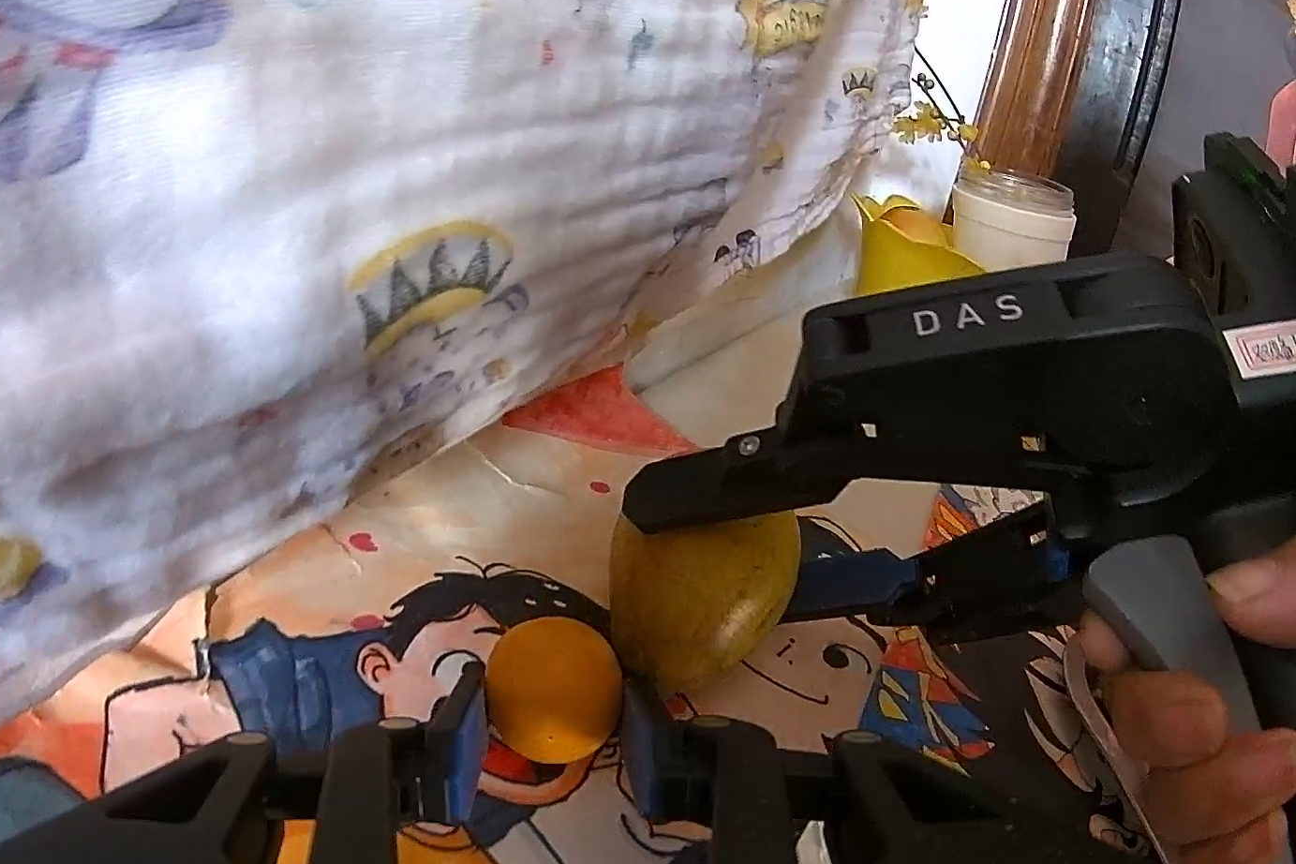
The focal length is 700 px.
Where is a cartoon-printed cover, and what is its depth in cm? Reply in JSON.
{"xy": [372, 613], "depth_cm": 18.3}
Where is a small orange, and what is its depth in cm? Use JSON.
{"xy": [555, 677], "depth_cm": 14.2}
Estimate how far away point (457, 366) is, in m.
0.13
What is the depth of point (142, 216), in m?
0.06
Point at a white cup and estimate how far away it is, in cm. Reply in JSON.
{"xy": [1013, 219], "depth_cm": 30.3}
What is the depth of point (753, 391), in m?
0.34
